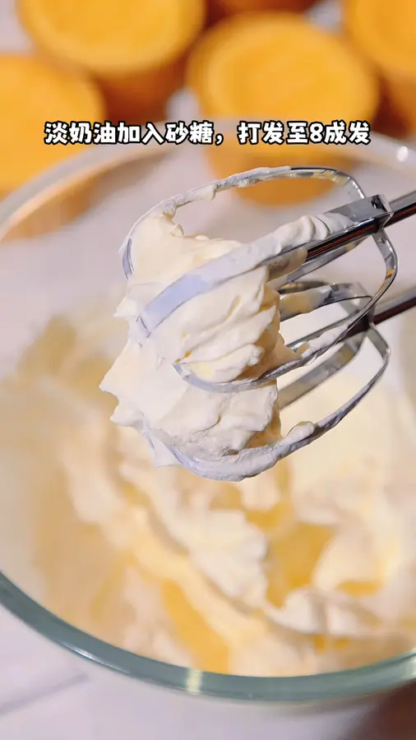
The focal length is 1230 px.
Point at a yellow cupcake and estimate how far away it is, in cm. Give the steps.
Position in the image: (279, 91)
Opposite edges: (226, 19), (331, 165)
Span in pixels = √((331 − 226)² + (165 − 19)²) = 180 px
True span ≈ 6.3 cm
Distance from the camera = focal length × true span ÷ span in pixels = 1230 × 6.3 ÷ 180 = 43.0 cm
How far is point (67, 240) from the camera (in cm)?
38.3
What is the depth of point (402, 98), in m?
0.435
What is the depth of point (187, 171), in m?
0.395
